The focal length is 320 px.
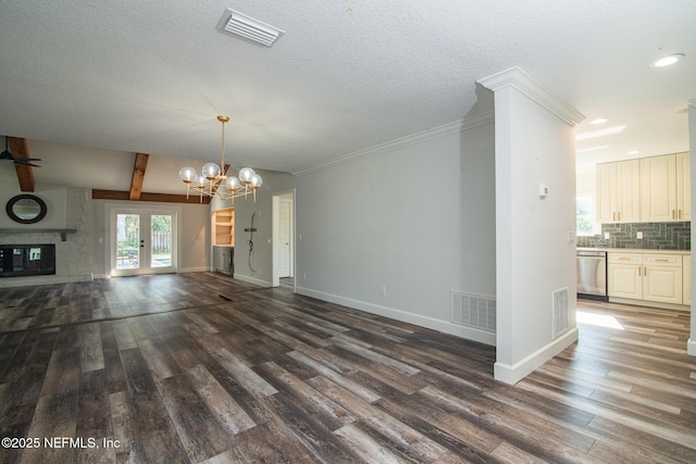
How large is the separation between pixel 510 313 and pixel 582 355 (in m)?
1.32

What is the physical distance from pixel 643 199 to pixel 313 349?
232 inches

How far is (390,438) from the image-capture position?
1.94 meters

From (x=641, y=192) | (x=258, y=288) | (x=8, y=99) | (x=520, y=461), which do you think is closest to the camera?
(x=520, y=461)

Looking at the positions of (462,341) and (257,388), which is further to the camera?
(462,341)

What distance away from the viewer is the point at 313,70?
99.5 inches

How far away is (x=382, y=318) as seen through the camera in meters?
4.61

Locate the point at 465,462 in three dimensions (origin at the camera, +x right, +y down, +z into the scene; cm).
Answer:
(63, 123, 173)

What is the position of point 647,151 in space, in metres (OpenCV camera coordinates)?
(4.60, -1.23, 4.96)

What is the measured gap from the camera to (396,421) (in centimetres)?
212

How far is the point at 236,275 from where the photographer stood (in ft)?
29.2

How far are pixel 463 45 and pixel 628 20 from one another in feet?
3.01

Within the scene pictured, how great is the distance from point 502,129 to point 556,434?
218 centimetres

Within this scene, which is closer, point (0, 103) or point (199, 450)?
point (199, 450)

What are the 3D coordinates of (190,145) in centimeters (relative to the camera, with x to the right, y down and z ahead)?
(-224, -124, 461)

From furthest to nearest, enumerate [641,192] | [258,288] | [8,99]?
[258,288], [641,192], [8,99]

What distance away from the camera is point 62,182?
8.23m

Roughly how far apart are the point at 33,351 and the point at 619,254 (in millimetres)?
8105

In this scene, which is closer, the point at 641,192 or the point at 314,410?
the point at 314,410

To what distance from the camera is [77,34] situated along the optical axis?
6.73ft

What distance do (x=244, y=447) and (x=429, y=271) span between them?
290 cm

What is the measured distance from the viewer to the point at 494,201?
349 cm

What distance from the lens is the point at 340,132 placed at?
13.4ft
